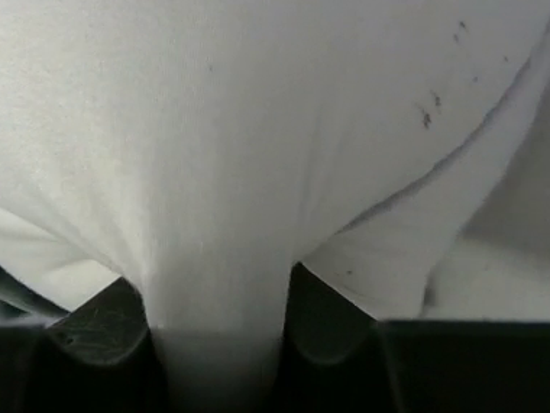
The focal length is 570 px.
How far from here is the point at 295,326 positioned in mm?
80

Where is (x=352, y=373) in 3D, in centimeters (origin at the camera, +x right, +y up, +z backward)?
(0.5, -1.1, -4.0)

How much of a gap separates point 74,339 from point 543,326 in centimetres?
5.5

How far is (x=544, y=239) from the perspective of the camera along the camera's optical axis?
0.20 m

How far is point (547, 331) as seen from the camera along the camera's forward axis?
3.6 centimetres

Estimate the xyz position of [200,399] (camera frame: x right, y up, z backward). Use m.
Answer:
(-0.012, -0.029, -0.089)

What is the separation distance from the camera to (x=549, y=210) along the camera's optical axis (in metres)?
0.20

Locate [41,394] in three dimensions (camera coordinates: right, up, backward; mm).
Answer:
(-15, -12, -36)

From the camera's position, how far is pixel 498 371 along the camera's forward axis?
0.03m

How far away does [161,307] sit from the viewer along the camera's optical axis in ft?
0.28

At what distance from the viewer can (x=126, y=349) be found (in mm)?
67

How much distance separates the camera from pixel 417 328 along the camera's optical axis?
35mm

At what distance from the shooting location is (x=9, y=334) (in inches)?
1.31
